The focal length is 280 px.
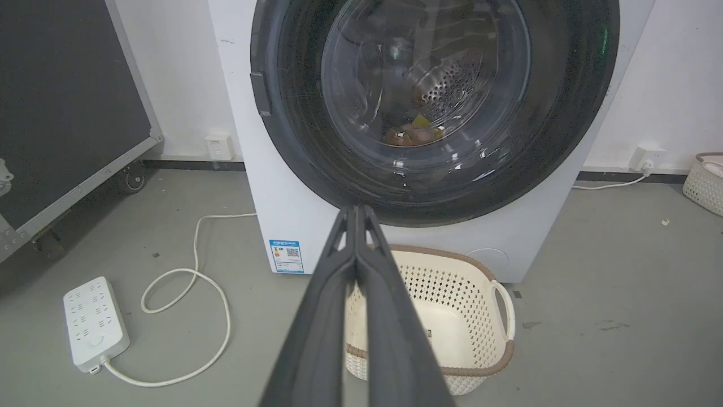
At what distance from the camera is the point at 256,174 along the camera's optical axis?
0.52 metres

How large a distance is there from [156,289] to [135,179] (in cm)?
58.7

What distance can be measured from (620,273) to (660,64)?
0.71m

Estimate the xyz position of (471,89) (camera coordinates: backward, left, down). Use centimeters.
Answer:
(-44.4, -17.9, -17.3)

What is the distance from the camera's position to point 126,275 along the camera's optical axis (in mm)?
726

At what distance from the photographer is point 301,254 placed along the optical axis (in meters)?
0.64

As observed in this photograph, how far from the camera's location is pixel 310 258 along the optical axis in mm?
646

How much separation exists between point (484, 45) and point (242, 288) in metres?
0.72

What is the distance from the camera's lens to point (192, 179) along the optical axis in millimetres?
1134

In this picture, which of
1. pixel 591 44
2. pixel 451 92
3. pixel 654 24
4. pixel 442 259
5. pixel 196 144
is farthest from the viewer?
pixel 196 144

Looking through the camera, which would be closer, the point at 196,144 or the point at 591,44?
the point at 591,44

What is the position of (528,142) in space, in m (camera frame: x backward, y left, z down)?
(-0.420, -0.258, -0.084)

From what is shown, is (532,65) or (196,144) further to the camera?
(196,144)

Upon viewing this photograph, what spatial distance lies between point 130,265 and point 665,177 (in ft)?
6.35

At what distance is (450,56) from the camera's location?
0.42 metres

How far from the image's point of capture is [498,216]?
0.55 meters

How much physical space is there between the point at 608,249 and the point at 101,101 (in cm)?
162.0

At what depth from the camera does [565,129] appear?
396mm

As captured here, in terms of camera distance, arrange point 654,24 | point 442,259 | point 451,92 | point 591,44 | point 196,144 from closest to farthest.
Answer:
point 591,44 < point 451,92 < point 442,259 < point 654,24 < point 196,144

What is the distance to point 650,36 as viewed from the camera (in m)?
0.80

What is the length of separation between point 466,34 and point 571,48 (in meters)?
0.14

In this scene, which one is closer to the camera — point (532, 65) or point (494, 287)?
point (532, 65)

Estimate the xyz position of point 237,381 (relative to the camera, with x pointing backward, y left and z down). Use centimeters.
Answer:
(-51.5, 23.5, 35.4)
